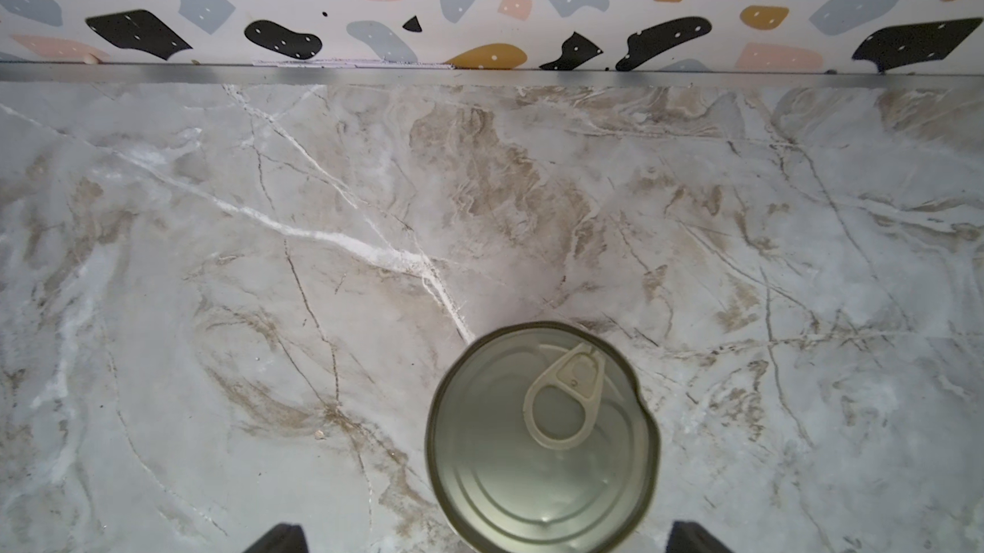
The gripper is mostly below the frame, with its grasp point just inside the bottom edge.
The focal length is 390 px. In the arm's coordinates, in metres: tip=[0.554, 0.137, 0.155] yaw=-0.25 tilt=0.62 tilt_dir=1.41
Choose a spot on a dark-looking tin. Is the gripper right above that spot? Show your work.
Dark-looking tin: pixel (540, 438)
Going straight down, the gripper lands at: (496, 509)
Offset right in the picture ≈ 0.013 m
Offset up in the picture ≈ 0.021 m
Picture right, in the arm's axes = (cos(yaw), sin(yaw)) = (cos(-0.25), sin(-0.25)) = (0.969, -0.247)
Picture up, in the arm's axes = (-sin(yaw), cos(yaw)) = (0.247, 0.969)
Move = offset right × picture right + offset up × picture up = 0.013 × (0.969, -0.247) + 0.021 × (0.247, 0.969) = (0.018, 0.017) m
Target = tip + move = (0.554, 0.137) + (0.018, 0.017) = (0.572, 0.154) m
Distance to move = √(0.018² + 0.017²) = 0.025 m
Lined up (within 0.02 m)? 0.025 ≥ 0.02, so no
